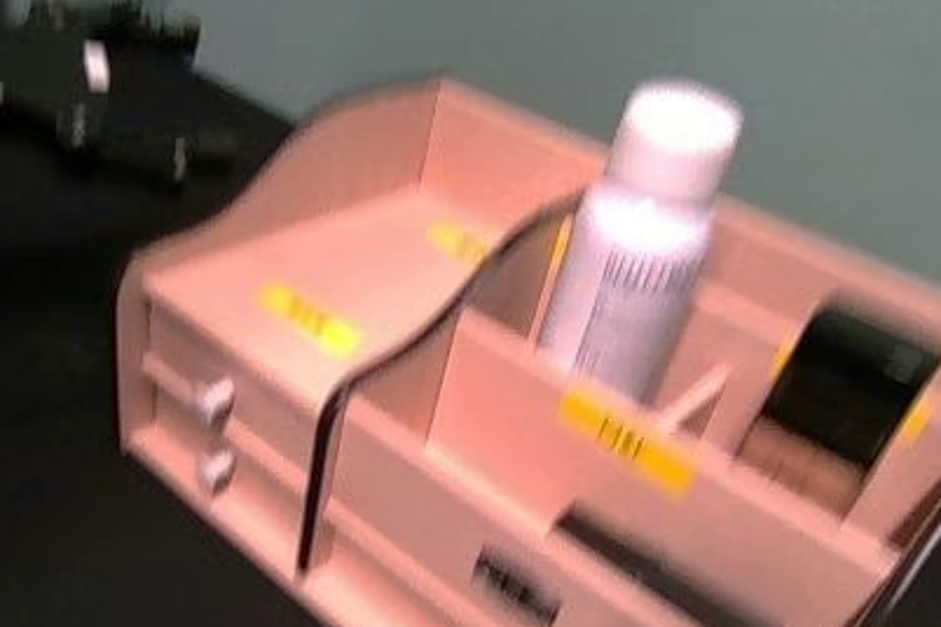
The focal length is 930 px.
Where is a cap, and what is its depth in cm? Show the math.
Pixel: (682, 127)
Endpoints: (621, 121), (729, 158)
Size in pixels = sqrt((729 - 621)^2 + (158 - 121)^2) = 114 px
Actual size ≈ 3.4 cm
Distance = focal length * actual size / size in pixels = 930 * 3.4 / 114 = 27.7 cm
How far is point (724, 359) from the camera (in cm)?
32.9
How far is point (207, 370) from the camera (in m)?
0.357
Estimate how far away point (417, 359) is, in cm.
32.6
